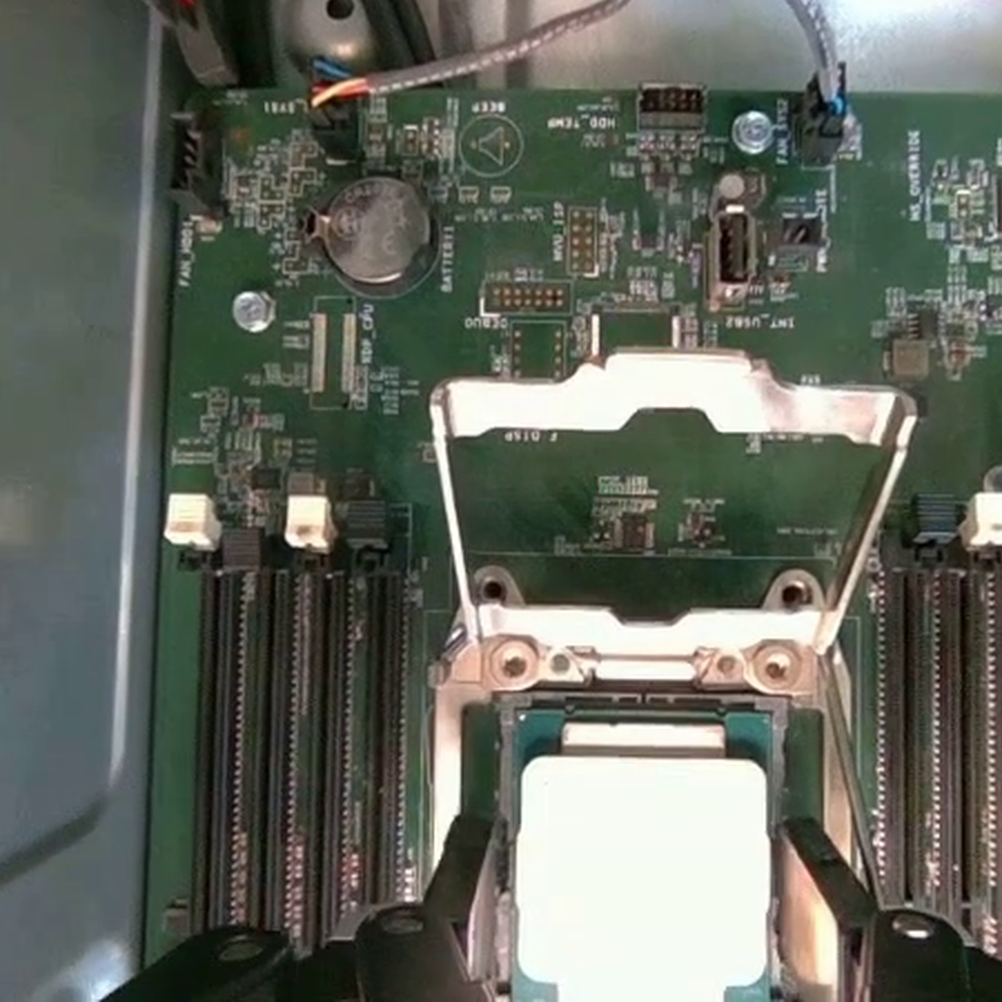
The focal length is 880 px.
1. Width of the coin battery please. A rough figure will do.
About 2 centimetres across.
